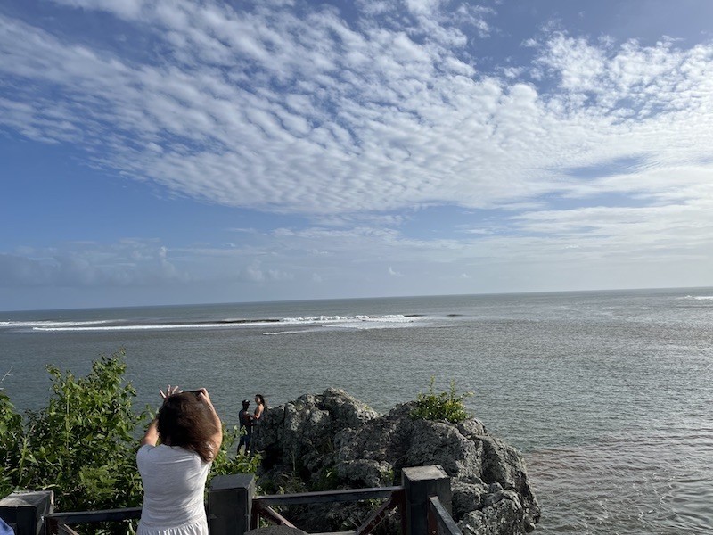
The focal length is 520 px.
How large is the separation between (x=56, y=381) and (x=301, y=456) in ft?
18.7

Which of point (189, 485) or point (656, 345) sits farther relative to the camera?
point (656, 345)

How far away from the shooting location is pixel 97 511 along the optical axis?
198 inches

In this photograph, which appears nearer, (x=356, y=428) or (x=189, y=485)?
(x=189, y=485)

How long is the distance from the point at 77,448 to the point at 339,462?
5.01m

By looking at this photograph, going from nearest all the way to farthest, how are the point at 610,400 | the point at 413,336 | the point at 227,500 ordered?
the point at 227,500 → the point at 610,400 → the point at 413,336

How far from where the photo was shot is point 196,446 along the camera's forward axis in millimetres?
3729

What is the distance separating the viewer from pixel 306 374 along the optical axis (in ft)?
113

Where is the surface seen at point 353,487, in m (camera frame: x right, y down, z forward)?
(-0.06, 4.06, 9.63)

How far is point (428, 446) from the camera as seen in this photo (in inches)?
385

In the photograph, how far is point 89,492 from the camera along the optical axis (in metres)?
5.97

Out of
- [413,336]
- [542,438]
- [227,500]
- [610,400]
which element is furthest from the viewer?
[413,336]

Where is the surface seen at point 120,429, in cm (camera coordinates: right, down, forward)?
(-295, 202, 651)

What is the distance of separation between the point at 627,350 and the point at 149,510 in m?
48.6

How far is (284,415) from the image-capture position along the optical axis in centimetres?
1207

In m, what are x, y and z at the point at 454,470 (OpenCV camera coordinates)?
(1.76, 3.66, 9.41)

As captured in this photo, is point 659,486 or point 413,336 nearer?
point 659,486

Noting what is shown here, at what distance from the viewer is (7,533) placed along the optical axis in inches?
124

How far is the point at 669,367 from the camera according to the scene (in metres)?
35.7

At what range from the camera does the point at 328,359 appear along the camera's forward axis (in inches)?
1686

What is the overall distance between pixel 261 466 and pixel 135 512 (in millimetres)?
7452

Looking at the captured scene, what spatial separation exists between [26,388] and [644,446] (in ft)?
111

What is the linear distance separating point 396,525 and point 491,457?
101 inches
